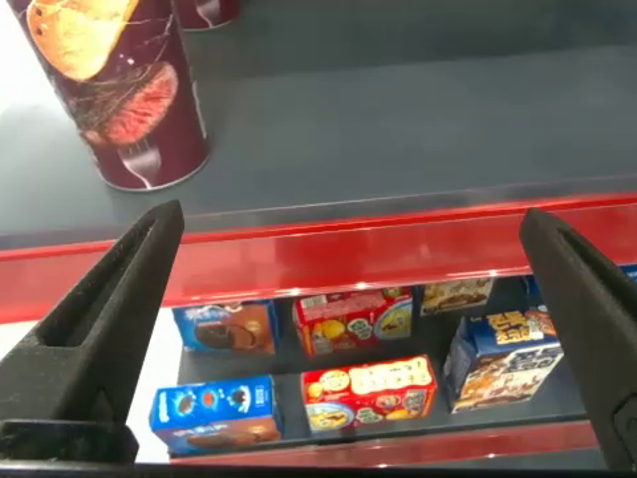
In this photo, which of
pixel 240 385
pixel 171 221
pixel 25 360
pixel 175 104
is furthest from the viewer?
pixel 240 385

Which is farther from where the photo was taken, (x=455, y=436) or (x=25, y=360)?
(x=455, y=436)

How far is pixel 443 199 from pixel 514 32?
20.8cm

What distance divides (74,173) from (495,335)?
398mm

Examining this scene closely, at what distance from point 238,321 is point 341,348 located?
0.474 feet

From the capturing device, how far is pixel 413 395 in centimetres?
48.8

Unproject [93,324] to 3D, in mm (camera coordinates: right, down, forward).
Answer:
(-44, 17, 85)

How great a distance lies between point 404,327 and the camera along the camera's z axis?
1.906ft

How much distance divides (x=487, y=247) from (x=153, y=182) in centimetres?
17.9

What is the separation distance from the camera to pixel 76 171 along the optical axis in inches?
9.74

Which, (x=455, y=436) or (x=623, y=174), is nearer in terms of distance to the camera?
(x=623, y=174)

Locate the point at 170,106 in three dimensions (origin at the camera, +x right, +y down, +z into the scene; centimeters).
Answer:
(-7.2, -6.4, 21.1)

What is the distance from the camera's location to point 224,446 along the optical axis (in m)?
0.506

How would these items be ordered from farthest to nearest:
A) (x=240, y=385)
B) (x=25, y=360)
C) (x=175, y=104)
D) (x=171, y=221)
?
(x=240, y=385) > (x=175, y=104) > (x=171, y=221) > (x=25, y=360)

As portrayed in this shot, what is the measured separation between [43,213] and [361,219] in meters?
0.166

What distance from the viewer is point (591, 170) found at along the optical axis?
8.87 inches

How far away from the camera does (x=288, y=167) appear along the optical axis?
23.9 cm

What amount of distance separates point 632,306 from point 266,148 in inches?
7.90

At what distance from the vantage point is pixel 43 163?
255 mm

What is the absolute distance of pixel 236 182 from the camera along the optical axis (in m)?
0.233

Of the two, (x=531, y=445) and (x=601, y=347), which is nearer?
(x=601, y=347)

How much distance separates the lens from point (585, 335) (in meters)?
0.095

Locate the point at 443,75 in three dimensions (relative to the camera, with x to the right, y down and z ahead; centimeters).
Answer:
(8.7, -11.4, 30.1)
